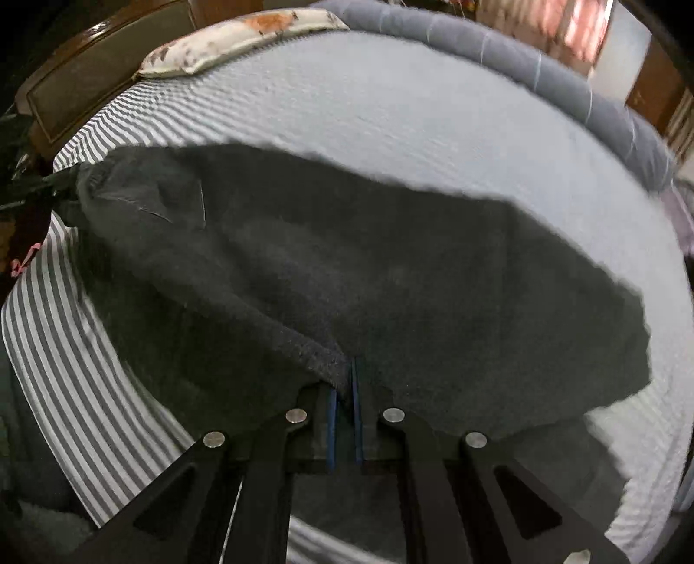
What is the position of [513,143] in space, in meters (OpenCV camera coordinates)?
(0.259, -0.232, 0.302)

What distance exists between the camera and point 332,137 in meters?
0.27

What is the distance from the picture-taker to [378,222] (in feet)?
0.64

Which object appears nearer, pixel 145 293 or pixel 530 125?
pixel 145 293

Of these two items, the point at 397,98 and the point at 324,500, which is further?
the point at 397,98

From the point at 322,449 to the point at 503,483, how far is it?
0.05m

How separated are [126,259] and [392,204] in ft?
0.71

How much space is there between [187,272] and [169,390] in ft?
0.26

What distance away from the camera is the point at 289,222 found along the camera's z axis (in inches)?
7.28

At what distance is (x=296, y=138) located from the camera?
26.4 centimetres

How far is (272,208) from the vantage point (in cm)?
18.8

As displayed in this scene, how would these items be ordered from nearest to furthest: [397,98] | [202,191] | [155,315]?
1. [155,315]
2. [202,191]
3. [397,98]

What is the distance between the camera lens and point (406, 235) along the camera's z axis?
19.3 cm

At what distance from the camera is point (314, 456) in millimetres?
64

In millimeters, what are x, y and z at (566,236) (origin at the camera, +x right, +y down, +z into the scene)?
(260, -69, 229)

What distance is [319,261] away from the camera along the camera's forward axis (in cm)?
17.5

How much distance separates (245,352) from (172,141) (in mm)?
342

